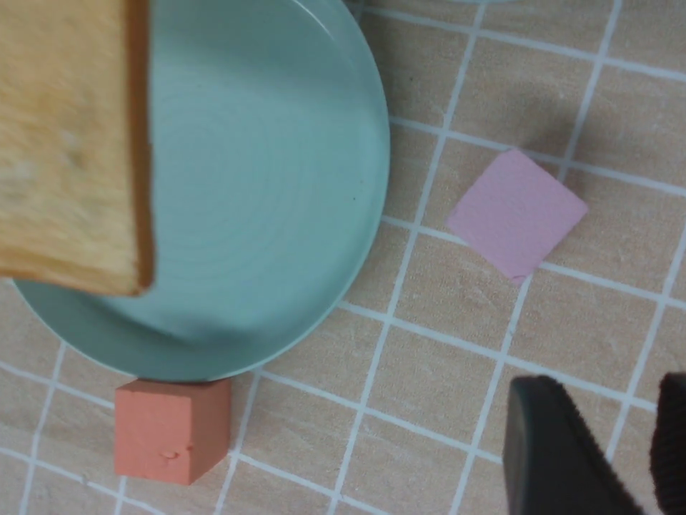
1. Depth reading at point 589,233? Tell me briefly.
Point 589,233 sits about 24.8 cm away.
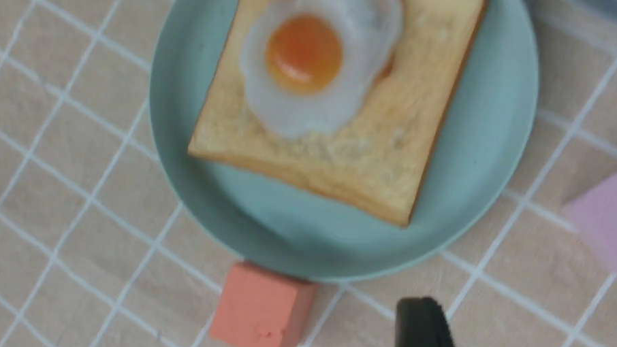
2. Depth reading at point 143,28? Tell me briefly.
Point 143,28 sits about 34.4 cm away.
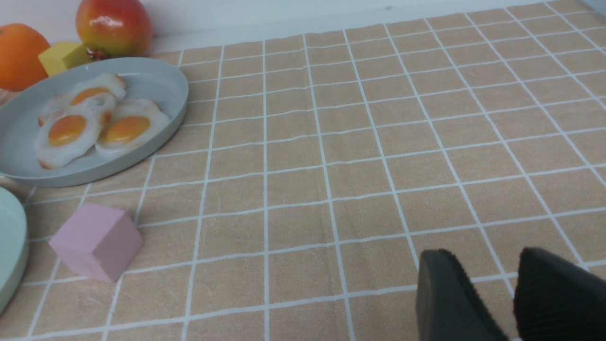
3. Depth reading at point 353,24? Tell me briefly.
Point 353,24 sits about 52.8 cm away.
